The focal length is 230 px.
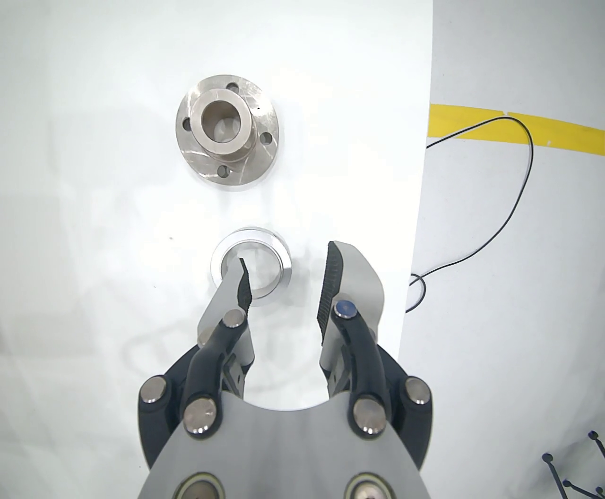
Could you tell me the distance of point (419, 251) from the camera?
74.1 centimetres

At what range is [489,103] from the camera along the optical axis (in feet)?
2.232

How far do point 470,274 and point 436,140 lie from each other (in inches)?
18.28

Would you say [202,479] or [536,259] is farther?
[536,259]

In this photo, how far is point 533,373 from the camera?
36.12 inches

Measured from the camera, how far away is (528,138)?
28.04 inches

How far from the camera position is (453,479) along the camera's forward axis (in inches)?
37.12

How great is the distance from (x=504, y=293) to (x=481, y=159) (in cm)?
49.1

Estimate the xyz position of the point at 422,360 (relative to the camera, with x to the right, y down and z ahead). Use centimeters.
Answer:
(45.3, 39.5, 79.5)

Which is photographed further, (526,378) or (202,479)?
(526,378)

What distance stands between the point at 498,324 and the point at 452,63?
918 mm

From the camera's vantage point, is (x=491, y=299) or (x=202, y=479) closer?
(x=202, y=479)

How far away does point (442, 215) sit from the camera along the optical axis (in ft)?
2.391

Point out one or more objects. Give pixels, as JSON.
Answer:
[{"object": "metal flange", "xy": [227, 130]}, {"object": "steel ring", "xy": [274, 250]}]

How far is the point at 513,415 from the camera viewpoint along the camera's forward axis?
947 millimetres

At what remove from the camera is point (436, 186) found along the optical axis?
0.712 m

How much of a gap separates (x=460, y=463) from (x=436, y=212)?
3.662 feet

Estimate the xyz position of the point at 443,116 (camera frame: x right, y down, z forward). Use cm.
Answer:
(46.4, -41.3, 67.3)
